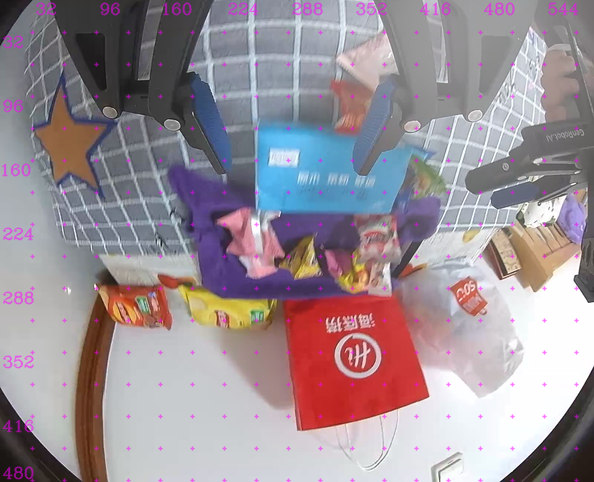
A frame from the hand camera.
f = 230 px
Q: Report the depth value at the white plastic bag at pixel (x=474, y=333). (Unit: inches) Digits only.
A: 11.5
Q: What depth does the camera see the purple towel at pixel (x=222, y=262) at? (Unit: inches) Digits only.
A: 13.3
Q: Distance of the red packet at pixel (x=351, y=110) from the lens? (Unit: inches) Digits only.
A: 7.3
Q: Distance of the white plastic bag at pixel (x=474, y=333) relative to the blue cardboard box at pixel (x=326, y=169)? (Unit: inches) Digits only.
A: 15.9
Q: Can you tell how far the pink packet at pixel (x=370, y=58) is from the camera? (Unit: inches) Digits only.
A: 6.3
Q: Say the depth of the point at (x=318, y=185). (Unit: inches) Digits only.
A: 8.4
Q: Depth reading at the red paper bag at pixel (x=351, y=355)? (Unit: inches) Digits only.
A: 13.1
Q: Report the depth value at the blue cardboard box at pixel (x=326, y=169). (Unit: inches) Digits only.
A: 8.0
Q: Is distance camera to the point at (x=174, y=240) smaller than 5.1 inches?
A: no
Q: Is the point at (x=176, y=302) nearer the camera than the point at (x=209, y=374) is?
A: no
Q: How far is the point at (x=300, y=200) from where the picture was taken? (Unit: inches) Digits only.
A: 8.8
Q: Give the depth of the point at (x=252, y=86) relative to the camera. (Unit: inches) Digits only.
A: 7.6
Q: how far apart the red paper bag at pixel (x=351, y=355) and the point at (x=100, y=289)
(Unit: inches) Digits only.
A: 21.8
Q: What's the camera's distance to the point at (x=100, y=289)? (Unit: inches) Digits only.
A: 14.9
